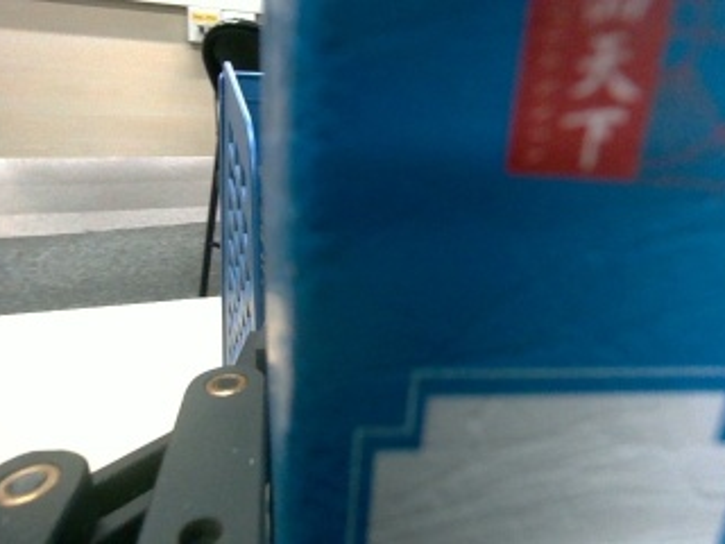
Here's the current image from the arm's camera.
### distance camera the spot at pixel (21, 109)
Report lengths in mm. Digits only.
1307

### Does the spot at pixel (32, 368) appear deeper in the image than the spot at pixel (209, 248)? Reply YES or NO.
NO.

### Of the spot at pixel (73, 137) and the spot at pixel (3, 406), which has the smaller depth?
spot at pixel (3, 406)

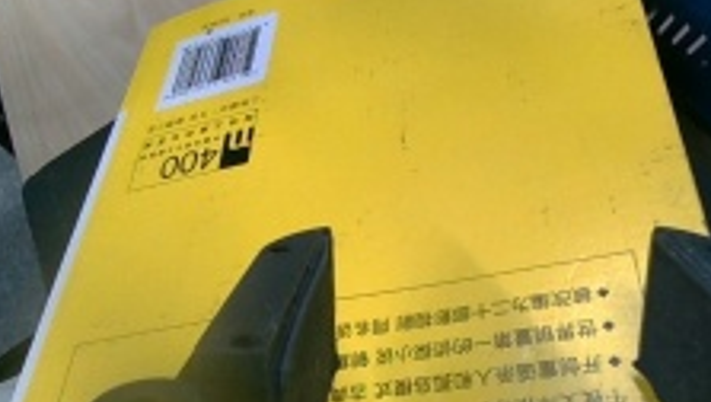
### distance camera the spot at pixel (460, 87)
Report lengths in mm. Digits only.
166

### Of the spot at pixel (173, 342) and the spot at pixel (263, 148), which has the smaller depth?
spot at pixel (173, 342)

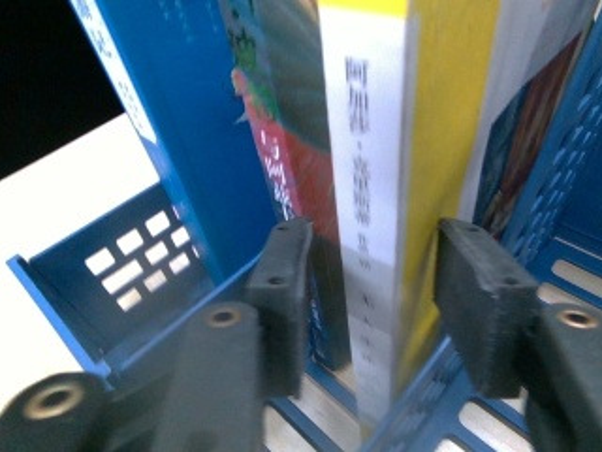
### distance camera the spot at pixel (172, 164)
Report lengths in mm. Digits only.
187

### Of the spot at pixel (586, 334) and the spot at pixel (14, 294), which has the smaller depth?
spot at pixel (586, 334)

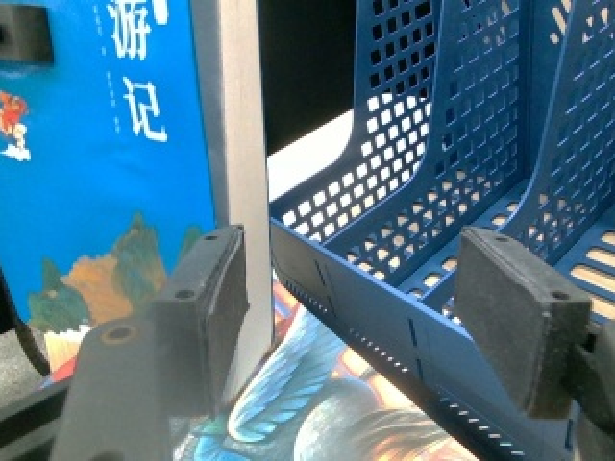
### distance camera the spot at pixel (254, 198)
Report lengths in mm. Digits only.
192

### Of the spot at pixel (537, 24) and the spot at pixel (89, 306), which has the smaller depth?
spot at pixel (89, 306)

